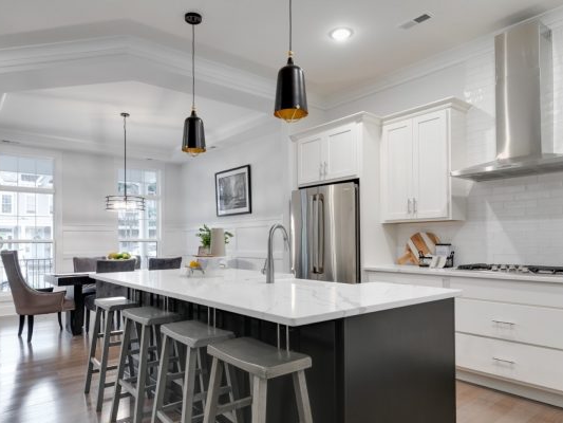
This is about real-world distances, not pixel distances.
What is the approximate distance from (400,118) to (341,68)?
798 millimetres

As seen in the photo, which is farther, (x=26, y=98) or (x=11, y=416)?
(x=26, y=98)

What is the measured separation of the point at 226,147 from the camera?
693cm

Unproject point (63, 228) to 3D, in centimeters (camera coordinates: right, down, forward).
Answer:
(-369, 30, 676)

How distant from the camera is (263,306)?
5.33ft

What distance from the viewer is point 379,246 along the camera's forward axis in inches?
159

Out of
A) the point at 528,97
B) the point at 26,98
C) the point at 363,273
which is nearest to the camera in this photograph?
the point at 528,97

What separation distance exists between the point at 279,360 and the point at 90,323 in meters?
4.84

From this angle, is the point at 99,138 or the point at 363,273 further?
the point at 99,138

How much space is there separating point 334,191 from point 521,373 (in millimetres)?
2109

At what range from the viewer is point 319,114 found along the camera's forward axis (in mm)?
4952

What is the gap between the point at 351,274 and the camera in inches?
153

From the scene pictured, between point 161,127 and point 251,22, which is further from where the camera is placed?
point 161,127

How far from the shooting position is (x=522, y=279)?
279 centimetres

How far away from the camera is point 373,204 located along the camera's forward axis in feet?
13.1

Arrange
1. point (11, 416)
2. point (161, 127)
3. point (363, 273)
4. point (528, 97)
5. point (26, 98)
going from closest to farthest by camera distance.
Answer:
point (11, 416) → point (528, 97) → point (363, 273) → point (26, 98) → point (161, 127)

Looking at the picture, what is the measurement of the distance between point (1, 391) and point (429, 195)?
12.4ft

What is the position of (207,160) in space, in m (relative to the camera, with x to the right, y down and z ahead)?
(-1.39, -0.96, 7.54)

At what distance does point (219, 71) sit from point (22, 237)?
4730mm

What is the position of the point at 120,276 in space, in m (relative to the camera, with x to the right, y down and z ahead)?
(-1.20, 0.48, 2.99)

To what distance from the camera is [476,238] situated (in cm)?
357

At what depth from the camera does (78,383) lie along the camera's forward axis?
319 cm

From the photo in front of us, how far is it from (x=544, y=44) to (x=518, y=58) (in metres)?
0.21
